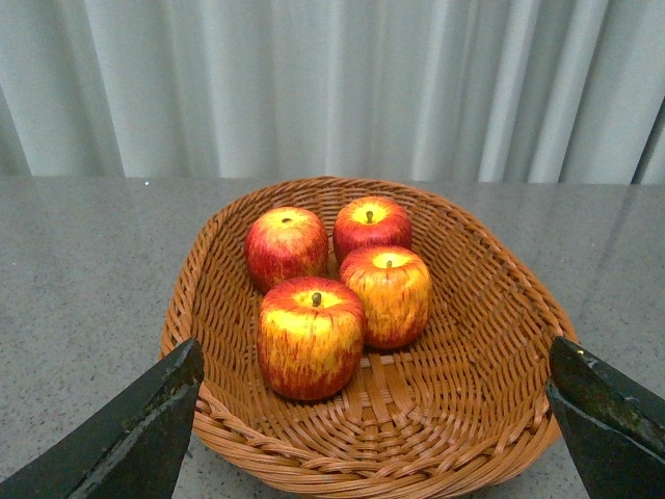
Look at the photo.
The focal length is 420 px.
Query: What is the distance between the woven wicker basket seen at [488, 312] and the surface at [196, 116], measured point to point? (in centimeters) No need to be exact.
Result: 54
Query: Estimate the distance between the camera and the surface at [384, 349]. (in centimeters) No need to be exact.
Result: 30
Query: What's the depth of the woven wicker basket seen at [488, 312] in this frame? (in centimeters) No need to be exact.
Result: 30
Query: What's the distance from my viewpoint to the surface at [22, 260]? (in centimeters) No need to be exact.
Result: 43
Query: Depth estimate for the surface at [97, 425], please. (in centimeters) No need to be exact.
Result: 7
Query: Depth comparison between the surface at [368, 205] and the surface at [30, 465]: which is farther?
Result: surface at [368, 205]
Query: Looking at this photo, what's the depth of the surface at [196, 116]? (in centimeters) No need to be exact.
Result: 64
